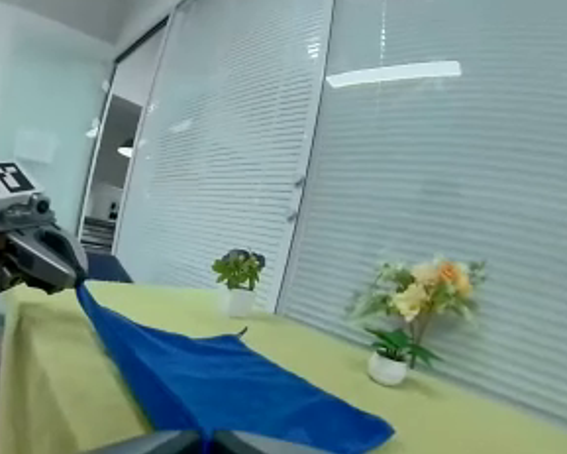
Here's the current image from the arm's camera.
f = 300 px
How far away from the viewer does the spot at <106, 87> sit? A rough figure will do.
Approximately 215 cm.
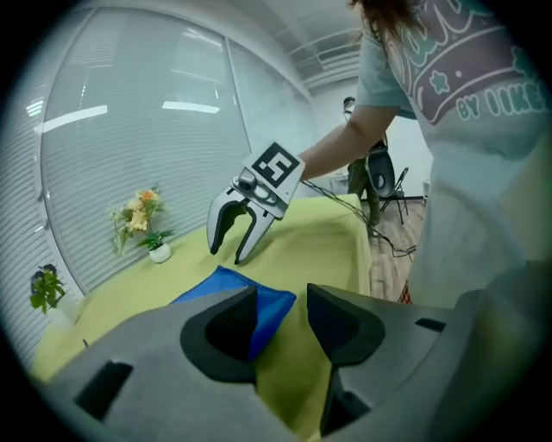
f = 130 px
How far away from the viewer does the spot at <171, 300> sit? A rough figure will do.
Approximately 15 cm.
